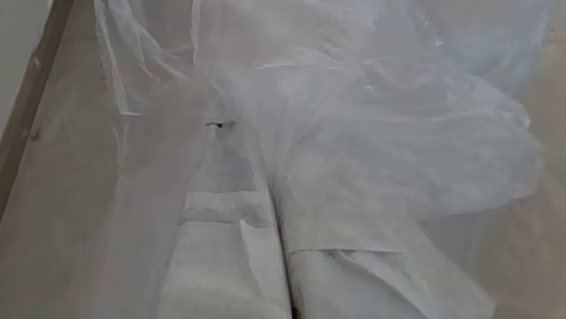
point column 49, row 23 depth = 1.17 meters.
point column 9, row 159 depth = 0.96 meters.
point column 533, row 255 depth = 0.96 meters.
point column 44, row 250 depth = 0.90 meters.
